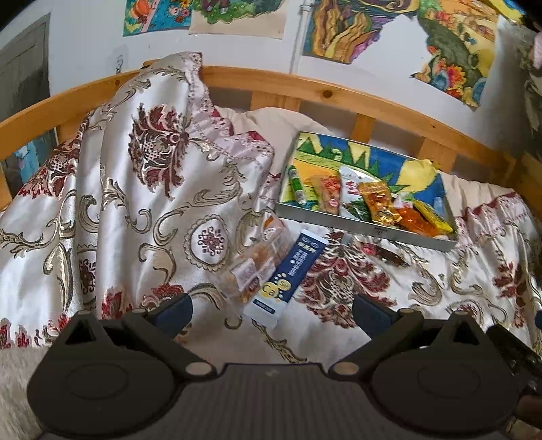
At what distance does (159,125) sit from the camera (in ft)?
1.140

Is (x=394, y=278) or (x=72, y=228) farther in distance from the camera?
(x=394, y=278)

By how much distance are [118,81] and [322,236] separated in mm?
533

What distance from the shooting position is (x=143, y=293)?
23.5 cm

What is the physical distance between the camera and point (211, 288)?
25.8 centimetres

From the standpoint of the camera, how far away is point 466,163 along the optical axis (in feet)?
1.766

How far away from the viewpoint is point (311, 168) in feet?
1.688

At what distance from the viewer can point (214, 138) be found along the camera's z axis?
0.445 m

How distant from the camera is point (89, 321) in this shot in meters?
0.073

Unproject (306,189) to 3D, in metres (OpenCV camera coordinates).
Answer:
(0.065, -0.089, 0.475)

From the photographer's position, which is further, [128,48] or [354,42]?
[128,48]

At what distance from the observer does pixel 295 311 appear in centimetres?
29.2

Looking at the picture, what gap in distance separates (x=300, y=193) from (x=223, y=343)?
270 millimetres

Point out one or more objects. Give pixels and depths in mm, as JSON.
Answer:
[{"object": "blue stick pack", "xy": [288, 278], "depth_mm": 319}, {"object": "patterned satin quilt", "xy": [142, 203], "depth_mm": 290}, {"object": "grey tray", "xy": [359, 226], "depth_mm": 400}, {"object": "small dark brown snack", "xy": [390, 255], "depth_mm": 377}]

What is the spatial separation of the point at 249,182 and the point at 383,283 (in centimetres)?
25.9

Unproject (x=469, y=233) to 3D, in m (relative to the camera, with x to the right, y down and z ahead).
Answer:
(0.429, -0.004, 0.426)

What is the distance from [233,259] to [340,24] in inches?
23.52

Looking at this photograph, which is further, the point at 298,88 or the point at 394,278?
the point at 298,88
